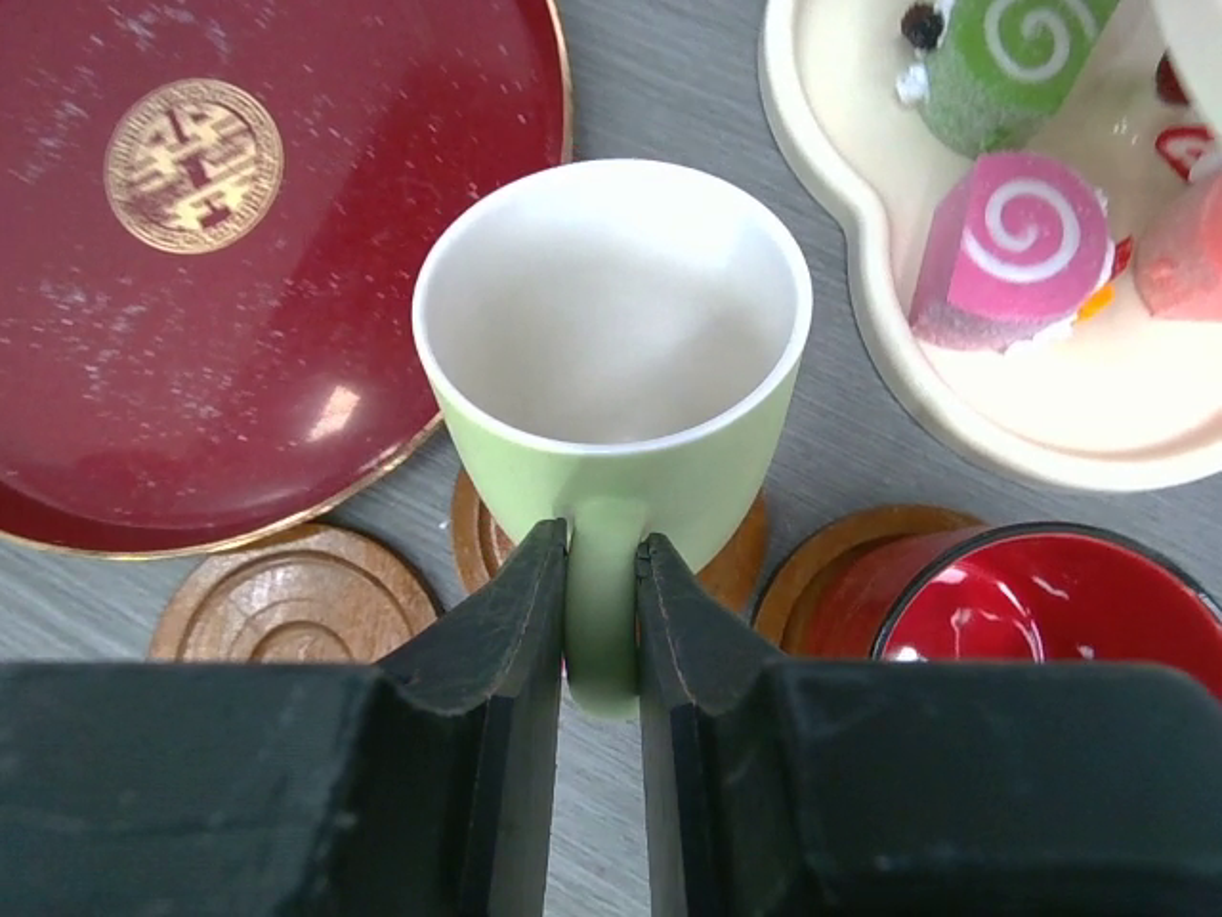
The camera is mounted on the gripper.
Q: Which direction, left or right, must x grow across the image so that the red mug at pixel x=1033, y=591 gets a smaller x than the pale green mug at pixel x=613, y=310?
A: left
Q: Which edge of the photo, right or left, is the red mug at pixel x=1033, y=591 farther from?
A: left
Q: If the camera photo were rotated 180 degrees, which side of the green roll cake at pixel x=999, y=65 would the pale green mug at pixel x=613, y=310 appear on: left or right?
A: right
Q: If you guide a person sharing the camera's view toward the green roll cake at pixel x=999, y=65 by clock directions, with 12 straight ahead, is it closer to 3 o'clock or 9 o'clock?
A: 3 o'clock
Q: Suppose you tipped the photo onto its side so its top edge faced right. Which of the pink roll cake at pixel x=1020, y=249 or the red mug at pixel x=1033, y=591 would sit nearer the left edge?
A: the red mug
